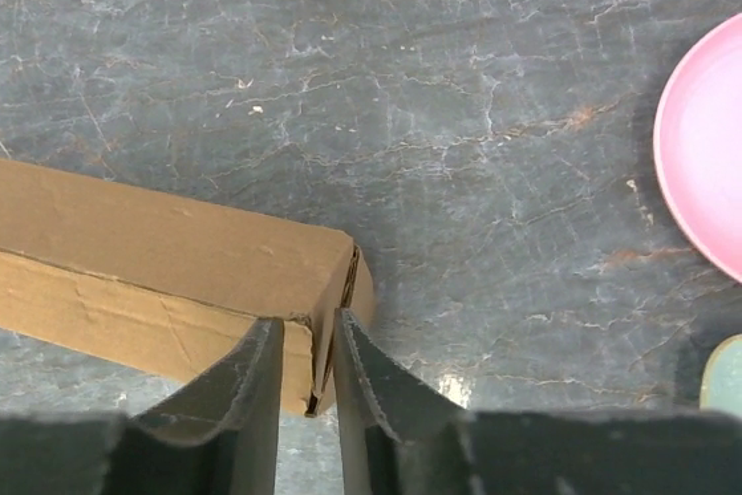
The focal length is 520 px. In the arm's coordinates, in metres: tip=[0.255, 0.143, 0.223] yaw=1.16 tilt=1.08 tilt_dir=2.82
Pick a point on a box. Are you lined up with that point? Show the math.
Box: at (136, 278)
Spot straight below the gripper: (310, 319)
Offset right in the image ≈ -0.057 m
Offset up in the image ≈ 0.015 m
Image right, in the arm's axes = (cos(yaw), sin(yaw)) = (cos(1.16), sin(1.16)) = (0.399, 0.917)
Image up, in the arm's axes = (-sin(yaw), cos(yaw)) = (-0.917, 0.399)
Move = offset right × image right + offset up × image up = -0.057 × (0.399, 0.917) + 0.015 × (-0.917, 0.399) = (-0.036, -0.046) m
Goal = tip + move = (0.255, 0.143) + (-0.036, -0.046) = (0.219, 0.097) m
Distance to move = √((-0.036)² + (-0.046)²) = 0.058 m
Lined up (within 0.02 m)? 0.058 ≥ 0.02, so no
